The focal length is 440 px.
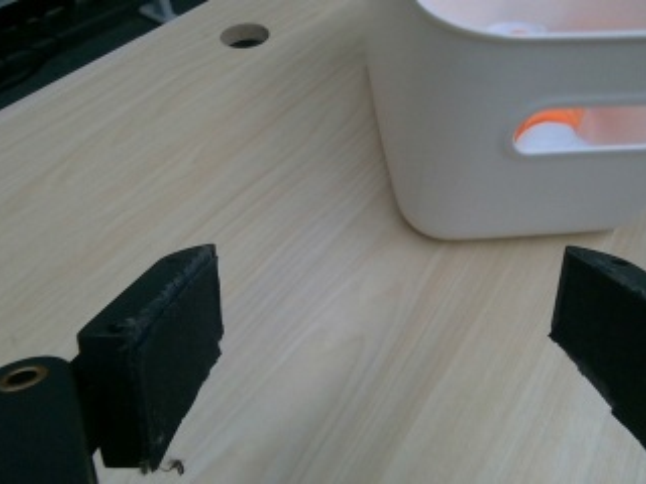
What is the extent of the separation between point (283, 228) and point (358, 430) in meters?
0.138

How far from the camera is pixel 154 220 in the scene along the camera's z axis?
1.012 feet

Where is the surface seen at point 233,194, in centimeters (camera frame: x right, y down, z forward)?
(-6.4, -3.4, 32.0)

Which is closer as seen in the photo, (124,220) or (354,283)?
(354,283)

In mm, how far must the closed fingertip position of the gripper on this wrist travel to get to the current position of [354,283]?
162

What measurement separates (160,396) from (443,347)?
0.661 feet

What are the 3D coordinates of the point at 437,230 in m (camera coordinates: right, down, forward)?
(0.073, -0.007, 0.275)

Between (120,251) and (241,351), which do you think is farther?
(120,251)

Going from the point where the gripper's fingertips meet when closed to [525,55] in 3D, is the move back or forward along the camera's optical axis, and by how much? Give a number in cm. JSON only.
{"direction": "forward", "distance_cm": 5.8}

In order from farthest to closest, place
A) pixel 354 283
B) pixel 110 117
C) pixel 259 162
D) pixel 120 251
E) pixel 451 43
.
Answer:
pixel 110 117 → pixel 259 162 → pixel 120 251 → pixel 354 283 → pixel 451 43

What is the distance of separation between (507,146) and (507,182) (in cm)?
2.8

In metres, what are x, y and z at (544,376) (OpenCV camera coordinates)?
(0.122, 0.074, 0.234)

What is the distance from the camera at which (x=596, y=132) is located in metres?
0.291

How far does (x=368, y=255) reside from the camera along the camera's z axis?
285 mm

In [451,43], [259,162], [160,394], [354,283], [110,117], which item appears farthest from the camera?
[110,117]

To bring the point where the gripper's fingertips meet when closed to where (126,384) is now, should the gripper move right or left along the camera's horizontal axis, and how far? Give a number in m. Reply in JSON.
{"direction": "left", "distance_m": 0.046}

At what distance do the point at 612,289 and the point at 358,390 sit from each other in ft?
0.576

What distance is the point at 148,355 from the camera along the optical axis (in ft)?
0.224

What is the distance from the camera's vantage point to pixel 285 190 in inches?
12.62

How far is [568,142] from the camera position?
287 mm

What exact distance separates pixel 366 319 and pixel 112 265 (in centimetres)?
16.6

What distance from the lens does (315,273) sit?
278 millimetres

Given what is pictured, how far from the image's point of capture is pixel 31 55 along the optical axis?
157.1 cm

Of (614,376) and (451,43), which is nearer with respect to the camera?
(614,376)

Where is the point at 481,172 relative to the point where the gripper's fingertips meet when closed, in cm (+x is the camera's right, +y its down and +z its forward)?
(6.7, -4.4, 11.4)

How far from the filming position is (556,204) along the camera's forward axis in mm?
251

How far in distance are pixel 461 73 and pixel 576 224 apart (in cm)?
14.9
